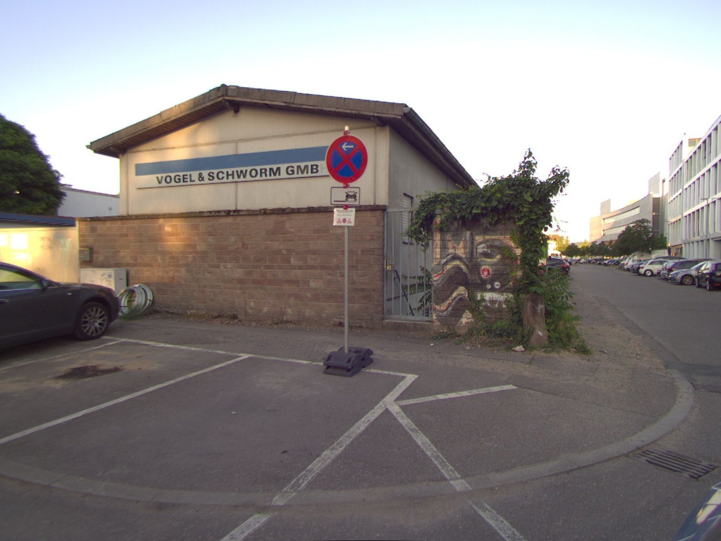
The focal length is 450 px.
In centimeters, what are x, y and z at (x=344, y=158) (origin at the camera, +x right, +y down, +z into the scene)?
(-19, -134, 555)

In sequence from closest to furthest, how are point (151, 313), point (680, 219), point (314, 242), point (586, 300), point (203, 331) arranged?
point (203, 331), point (314, 242), point (151, 313), point (586, 300), point (680, 219)

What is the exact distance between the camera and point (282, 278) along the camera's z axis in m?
9.06

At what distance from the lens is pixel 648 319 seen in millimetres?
11499

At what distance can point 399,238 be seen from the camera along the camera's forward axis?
9099 millimetres

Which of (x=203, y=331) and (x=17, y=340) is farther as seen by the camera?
(x=203, y=331)

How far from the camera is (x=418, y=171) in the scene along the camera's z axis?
10.4 metres

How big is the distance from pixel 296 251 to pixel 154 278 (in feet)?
12.5

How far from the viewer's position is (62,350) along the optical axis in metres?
6.90

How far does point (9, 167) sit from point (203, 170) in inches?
497

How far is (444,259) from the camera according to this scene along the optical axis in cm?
780

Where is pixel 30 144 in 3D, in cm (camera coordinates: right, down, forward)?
(-1400, -516, 1914)

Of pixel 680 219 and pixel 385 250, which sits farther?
pixel 680 219

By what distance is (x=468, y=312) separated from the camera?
7.66m

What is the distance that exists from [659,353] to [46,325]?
993 cm

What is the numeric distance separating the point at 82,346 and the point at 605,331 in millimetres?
9539

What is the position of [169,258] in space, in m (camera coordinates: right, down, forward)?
(-4.34, -0.27, 10.21)

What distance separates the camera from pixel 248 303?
9405mm

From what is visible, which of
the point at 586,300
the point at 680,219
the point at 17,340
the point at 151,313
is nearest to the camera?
the point at 17,340

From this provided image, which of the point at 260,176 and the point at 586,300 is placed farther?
the point at 586,300

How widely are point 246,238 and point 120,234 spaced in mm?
3618

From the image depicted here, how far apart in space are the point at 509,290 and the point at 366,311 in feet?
8.49

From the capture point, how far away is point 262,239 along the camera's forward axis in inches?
363
